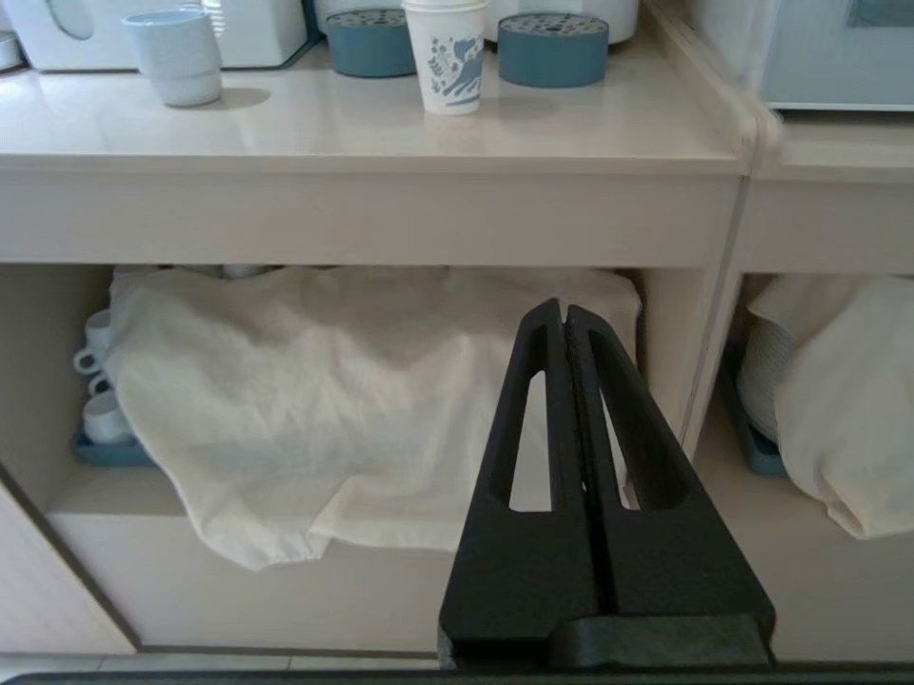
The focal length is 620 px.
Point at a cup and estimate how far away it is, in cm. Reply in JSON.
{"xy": [445, 58], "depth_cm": 53.5}
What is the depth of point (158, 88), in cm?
58.3
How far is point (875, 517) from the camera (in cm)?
78.2
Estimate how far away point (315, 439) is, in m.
0.817
